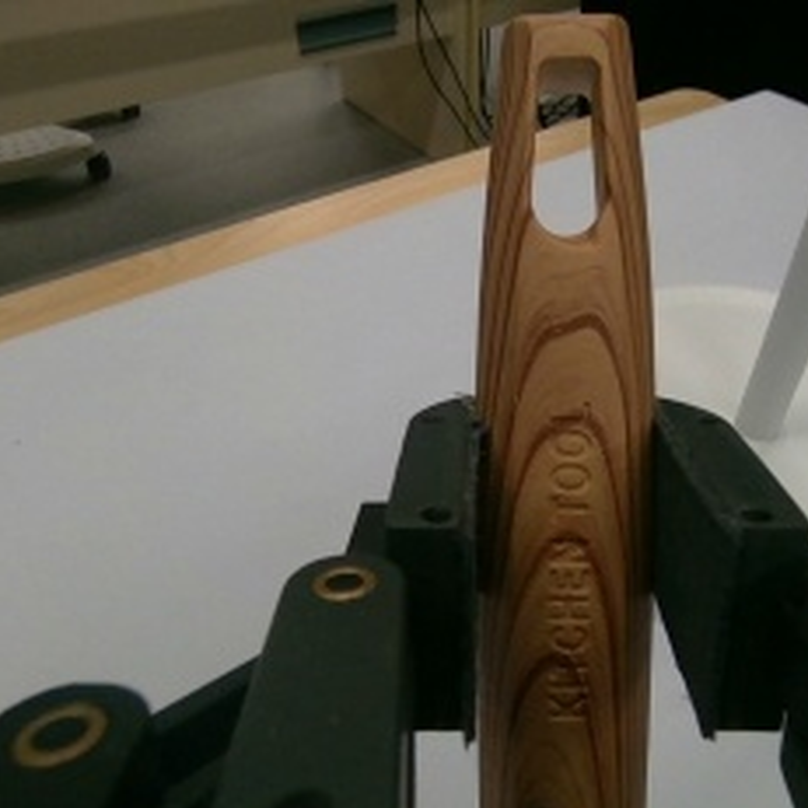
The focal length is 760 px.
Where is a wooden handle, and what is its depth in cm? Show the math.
Position in the image: (568, 295)
Endpoints: (491, 428), (648, 428)
Size in pixels = 648 - 491 = 157 px
Actual size ≈ 1.9 cm
Distance from the camera = focal length · actual size / size in pixels = 760 · 1.9 / 157 = 9.2 cm
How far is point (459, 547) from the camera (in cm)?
7.4
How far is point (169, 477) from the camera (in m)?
0.308
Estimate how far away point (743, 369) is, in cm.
34.7
